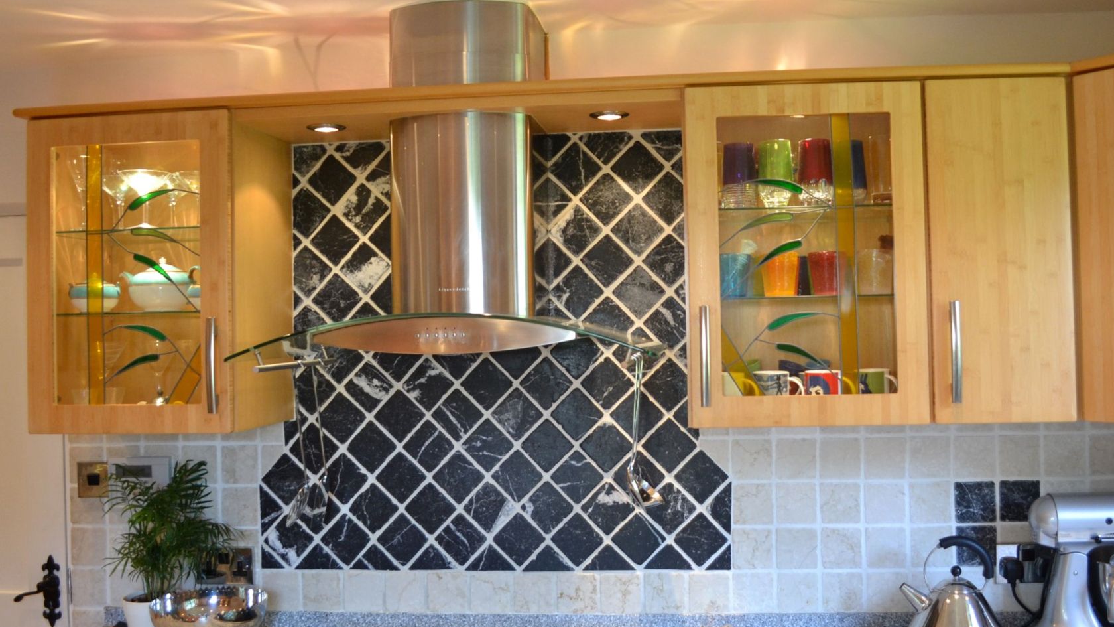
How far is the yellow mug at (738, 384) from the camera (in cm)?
209.4
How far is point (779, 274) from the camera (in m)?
2.115
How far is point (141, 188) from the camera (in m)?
2.271
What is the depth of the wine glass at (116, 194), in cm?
227.9
